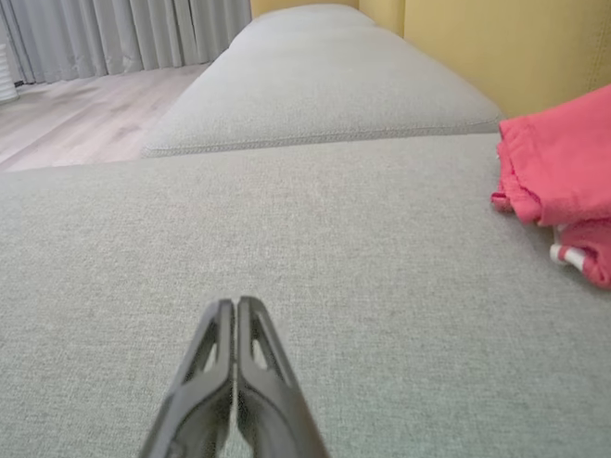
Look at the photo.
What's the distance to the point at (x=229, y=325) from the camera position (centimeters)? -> About 9 cm from the camera.
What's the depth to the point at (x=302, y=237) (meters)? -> It's about 0.29 m away.
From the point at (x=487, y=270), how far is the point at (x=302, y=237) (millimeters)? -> Best guess: 103 mm.
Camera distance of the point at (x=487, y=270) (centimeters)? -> I'd say 26 cm.
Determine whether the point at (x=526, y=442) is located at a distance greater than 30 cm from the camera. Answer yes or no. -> no
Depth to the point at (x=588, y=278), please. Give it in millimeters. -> Maybe 240 mm.
